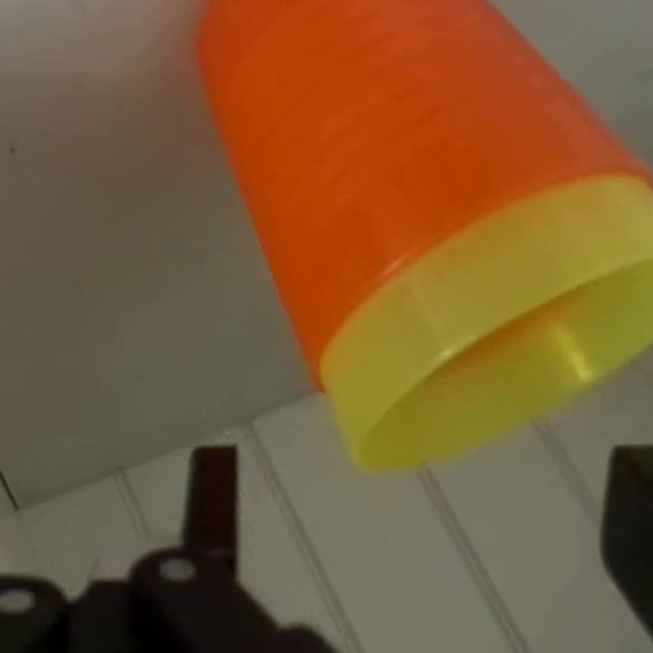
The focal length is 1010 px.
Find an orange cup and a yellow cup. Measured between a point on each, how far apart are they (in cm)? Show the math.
Orange cup: pixel (407, 118), depth ≈ 18.0 cm
Yellow cup: pixel (455, 332), depth ≈ 16.6 cm
Difference in the image plane ≈ 3.9 cm
Depth difference = 18.0 - 16.6 = 1.4 cm
Distance = √(difference in the image plane² + depth difference²) = √(3.9² + 1.4²) = 4.1 cm
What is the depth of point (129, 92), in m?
0.23
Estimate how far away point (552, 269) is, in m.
0.17
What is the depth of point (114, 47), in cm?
22.1
